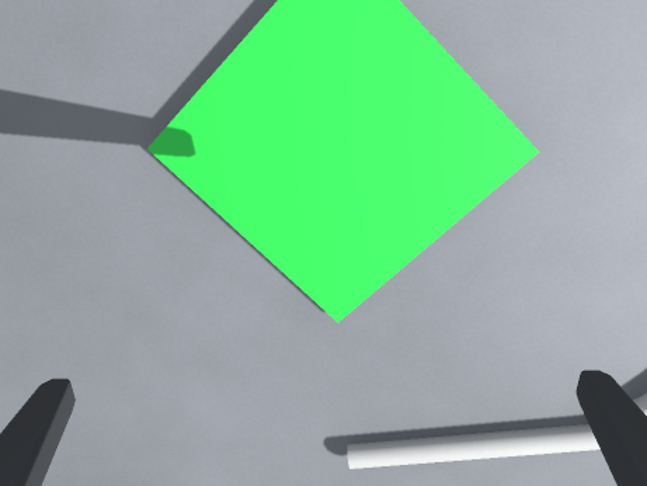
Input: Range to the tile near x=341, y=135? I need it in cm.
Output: I'd estimate 15 cm.
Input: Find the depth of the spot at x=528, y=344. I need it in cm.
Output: The depth is 17 cm.
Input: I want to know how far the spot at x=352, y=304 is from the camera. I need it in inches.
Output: Approximately 7 in.
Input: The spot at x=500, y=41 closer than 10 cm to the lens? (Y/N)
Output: N.
